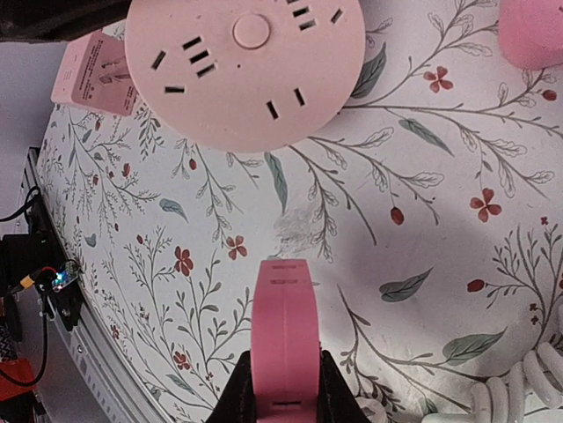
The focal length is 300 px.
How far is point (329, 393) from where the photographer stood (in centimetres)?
6.6

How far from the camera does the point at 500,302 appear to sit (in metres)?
0.106

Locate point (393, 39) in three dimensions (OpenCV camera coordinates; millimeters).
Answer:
(57, -87, 130)

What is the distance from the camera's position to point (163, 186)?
0.201 m

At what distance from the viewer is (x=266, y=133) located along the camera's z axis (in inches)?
4.82

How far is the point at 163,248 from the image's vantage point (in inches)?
7.89

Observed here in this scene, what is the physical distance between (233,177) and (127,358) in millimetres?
199

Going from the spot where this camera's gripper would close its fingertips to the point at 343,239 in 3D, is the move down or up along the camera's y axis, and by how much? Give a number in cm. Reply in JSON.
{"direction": "up", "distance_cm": 3.8}

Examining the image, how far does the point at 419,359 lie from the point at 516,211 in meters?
0.082

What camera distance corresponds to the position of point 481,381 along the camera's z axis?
0.349 feet

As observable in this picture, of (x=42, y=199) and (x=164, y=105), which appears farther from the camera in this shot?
(x=42, y=199)

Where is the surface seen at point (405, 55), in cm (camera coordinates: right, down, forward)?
(6.1, -7.7, 12.8)

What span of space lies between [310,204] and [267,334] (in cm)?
8.8

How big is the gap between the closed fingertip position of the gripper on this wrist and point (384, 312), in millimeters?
61

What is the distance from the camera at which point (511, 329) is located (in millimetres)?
102

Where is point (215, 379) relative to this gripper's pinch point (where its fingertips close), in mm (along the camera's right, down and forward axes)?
(-48, 63, 85)

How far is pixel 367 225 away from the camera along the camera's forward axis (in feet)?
0.450

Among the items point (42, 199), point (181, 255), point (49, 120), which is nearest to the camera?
point (181, 255)

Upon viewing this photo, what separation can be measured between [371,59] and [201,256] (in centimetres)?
15.2

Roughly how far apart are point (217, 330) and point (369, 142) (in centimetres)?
14.2

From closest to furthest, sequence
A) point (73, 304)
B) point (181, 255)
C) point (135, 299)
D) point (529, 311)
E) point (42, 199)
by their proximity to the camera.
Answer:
1. point (529, 311)
2. point (181, 255)
3. point (135, 299)
4. point (73, 304)
5. point (42, 199)

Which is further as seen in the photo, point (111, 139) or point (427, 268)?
point (111, 139)

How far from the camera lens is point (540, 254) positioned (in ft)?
0.322

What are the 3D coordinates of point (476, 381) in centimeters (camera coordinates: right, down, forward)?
(9.3, 8.3, 10.8)

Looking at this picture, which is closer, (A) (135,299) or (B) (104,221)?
(A) (135,299)

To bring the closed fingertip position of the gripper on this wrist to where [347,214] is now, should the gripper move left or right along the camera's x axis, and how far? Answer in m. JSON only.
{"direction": "right", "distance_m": 0.029}

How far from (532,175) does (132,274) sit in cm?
27.0
